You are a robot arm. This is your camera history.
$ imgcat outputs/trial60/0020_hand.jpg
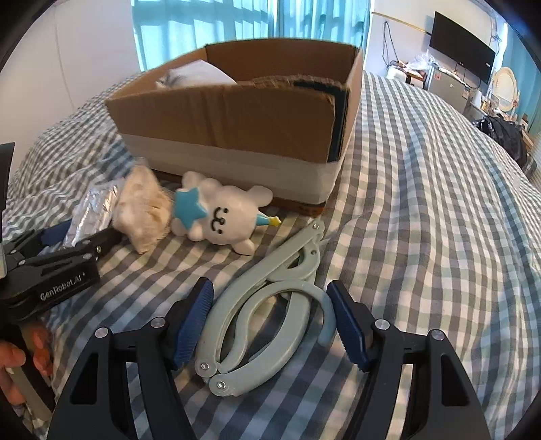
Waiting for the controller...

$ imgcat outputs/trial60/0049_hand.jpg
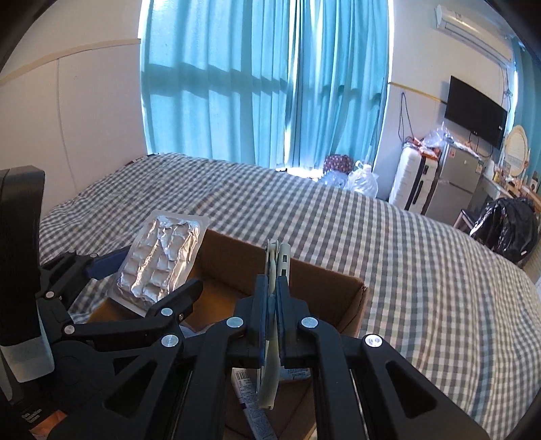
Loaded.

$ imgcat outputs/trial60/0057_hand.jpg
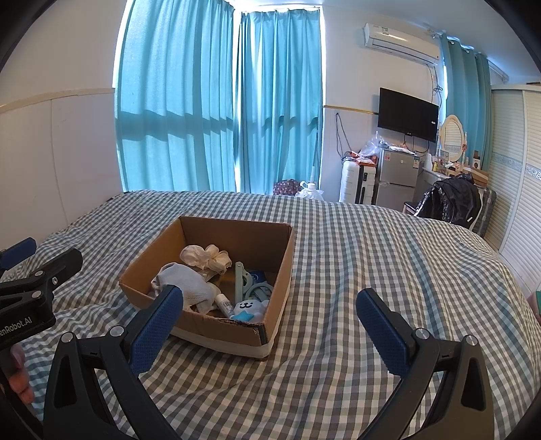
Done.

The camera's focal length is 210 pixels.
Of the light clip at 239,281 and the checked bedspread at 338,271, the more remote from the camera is the checked bedspread.
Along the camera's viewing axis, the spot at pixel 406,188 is 64 in out.
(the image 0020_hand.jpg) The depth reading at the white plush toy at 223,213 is 5 in.
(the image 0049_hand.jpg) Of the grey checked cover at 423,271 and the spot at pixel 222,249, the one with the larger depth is the grey checked cover at 423,271.
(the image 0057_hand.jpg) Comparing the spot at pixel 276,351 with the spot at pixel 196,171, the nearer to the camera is the spot at pixel 276,351.
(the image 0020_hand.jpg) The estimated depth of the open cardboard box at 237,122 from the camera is 4 in.
